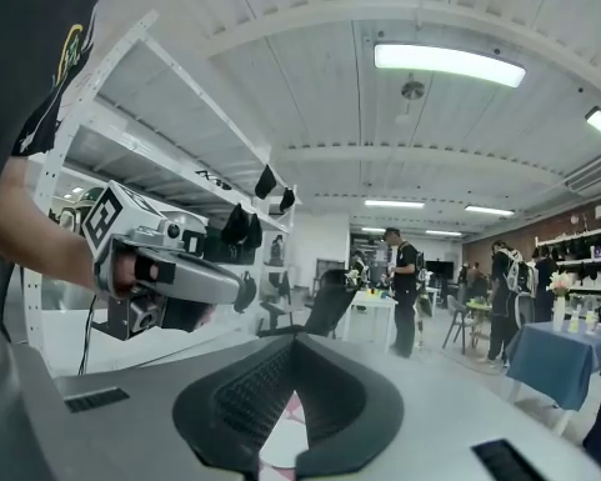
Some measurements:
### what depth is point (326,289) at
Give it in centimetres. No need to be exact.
In this image, the depth of point (326,289) is roughly 122 cm.

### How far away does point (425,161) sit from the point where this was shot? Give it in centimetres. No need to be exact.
From the lens, point (425,161) is about 230 cm away.

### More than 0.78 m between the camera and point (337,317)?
Yes

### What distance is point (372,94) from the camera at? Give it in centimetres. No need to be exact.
Point (372,94) appears at a camera distance of 160 cm.

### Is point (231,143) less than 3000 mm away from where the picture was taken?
Yes

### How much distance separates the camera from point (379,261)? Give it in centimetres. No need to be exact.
From where the picture was taken, point (379,261) is about 489 cm away.

